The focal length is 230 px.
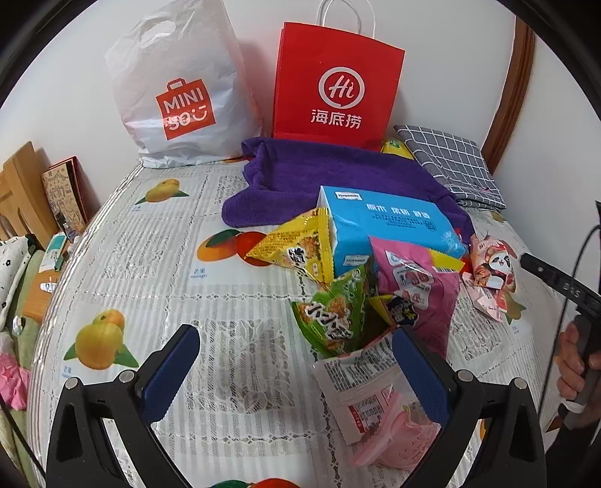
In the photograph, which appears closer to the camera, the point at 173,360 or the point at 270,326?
the point at 173,360

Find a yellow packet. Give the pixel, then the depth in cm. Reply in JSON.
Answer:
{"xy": [296, 252], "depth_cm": 19.4}

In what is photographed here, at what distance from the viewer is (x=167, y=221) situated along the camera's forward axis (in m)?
0.256

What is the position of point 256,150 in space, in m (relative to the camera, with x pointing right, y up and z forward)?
(-0.070, 0.194, 0.369)

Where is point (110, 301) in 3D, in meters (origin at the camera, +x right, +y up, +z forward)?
(-0.183, -0.040, 0.171)

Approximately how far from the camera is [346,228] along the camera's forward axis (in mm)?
191

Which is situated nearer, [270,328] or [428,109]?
[270,328]

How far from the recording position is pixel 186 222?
25.8 centimetres

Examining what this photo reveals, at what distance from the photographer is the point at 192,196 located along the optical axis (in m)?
0.296

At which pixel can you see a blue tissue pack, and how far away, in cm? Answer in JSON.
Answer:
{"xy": [383, 229], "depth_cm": 19.3}

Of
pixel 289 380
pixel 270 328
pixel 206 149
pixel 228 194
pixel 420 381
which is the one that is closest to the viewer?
pixel 420 381

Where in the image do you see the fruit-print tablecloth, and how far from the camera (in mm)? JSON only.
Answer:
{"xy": [157, 263], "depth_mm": 210}

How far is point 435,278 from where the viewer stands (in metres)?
0.144

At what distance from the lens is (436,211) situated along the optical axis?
0.233 m

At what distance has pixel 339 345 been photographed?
15.9 cm

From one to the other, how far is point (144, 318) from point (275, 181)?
0.263 meters

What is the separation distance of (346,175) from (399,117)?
0.928ft

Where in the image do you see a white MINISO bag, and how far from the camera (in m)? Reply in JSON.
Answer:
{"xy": [180, 94], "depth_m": 0.262}

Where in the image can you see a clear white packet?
[368, 390]

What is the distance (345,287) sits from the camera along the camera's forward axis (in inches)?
6.35

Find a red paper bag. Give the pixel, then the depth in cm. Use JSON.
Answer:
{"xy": [334, 86], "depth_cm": 31.7}

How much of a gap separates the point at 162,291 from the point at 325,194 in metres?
0.183

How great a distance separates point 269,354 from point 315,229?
0.105 m
